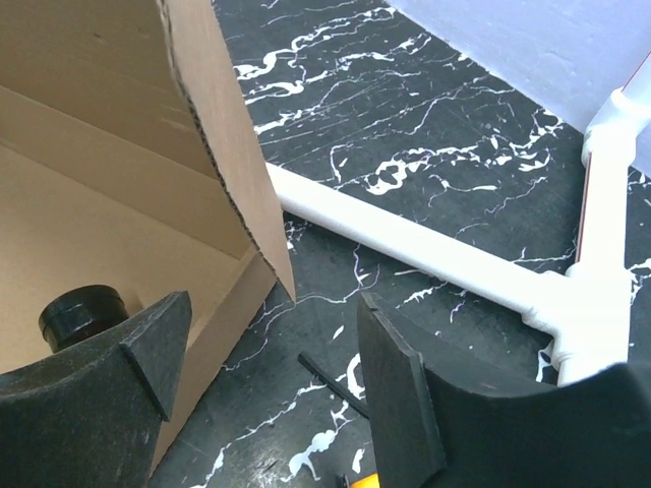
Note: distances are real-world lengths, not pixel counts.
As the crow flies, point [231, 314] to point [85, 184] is 0.166 metres.
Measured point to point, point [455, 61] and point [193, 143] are 0.339 metres apart.
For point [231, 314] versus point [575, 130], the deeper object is point [575, 130].
